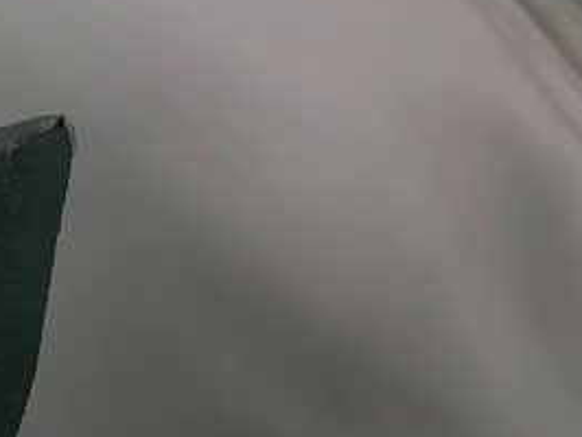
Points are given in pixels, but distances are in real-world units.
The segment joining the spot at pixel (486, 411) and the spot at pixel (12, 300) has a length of 2.3 inches.
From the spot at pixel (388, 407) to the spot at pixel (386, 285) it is 0.7 inches.
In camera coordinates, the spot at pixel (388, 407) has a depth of 4.3 inches.
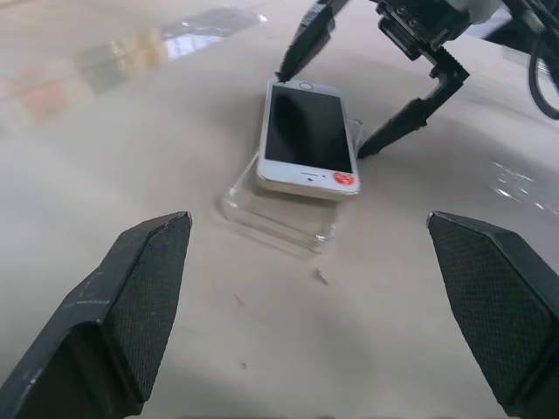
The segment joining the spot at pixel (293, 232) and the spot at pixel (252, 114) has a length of 4.2 inches.
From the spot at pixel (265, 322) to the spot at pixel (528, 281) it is 3.5 inches.
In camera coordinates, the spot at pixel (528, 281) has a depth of 2.5 inches.
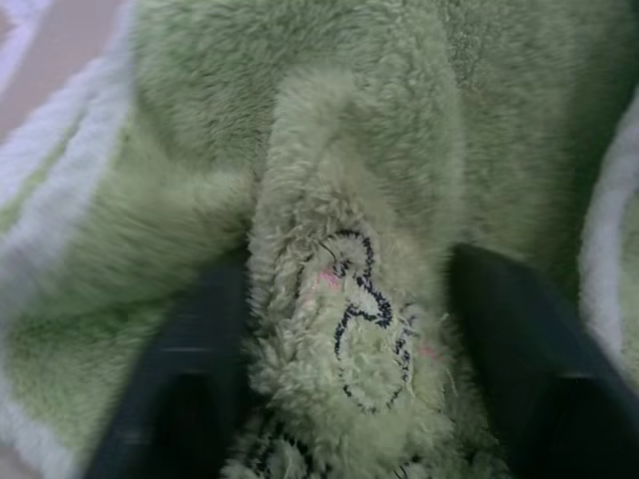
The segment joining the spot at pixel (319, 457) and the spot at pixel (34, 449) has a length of 2.2 inches.
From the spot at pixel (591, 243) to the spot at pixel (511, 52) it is 1.8 inches.
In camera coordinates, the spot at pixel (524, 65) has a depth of 3.5 inches.
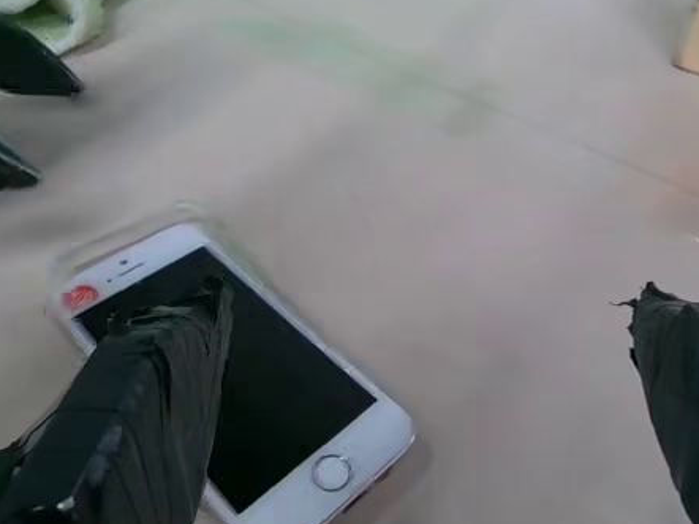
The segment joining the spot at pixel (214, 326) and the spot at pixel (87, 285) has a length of 5.2 inches.
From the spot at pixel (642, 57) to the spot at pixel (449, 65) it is 4.7 inches.
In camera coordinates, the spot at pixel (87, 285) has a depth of 8.2 inches.
